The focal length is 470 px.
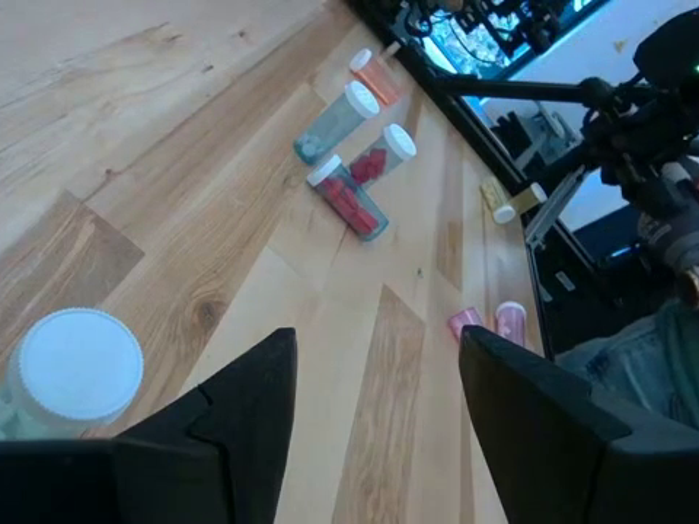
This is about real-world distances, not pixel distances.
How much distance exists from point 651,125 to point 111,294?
1.887ft

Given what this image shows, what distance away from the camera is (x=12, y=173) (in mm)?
175

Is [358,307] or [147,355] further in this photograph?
[358,307]

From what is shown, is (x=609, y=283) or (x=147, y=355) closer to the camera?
(x=147, y=355)

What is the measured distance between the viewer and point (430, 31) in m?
0.700

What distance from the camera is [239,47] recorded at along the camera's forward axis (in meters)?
0.353

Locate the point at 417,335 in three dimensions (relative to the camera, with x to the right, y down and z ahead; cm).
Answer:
(4.7, 5.2, 33.3)

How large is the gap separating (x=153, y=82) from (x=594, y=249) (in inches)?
32.18

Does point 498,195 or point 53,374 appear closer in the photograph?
point 53,374

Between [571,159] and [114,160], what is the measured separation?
0.668 metres

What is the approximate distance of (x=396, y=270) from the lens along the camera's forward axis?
360 mm

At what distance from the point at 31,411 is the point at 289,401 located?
0.170 ft

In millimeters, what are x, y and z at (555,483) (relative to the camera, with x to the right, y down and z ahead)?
(30, 33, 69)

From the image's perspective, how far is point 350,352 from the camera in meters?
0.270

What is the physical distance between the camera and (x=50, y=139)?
0.195 metres

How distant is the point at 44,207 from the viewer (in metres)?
0.178

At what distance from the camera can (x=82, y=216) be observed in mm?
188
